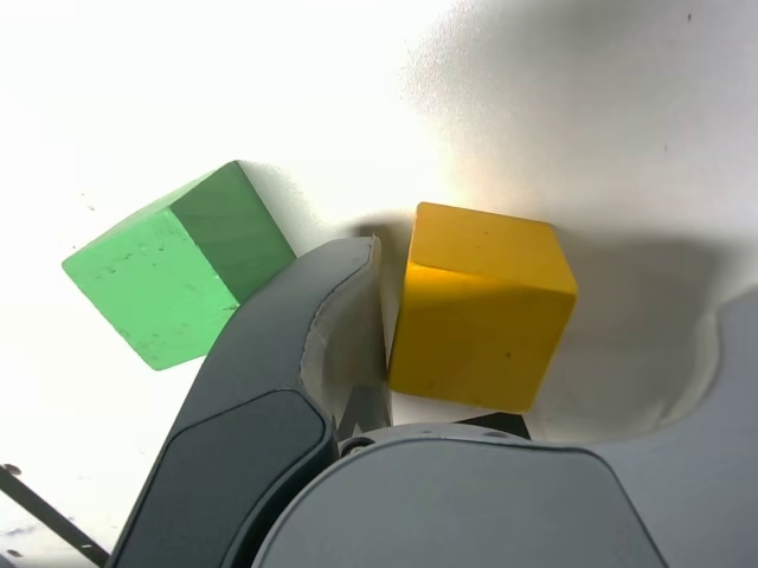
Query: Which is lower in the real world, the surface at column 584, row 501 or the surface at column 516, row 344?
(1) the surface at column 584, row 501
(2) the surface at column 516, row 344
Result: 2
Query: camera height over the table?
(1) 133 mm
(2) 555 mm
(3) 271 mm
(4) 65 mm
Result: 1
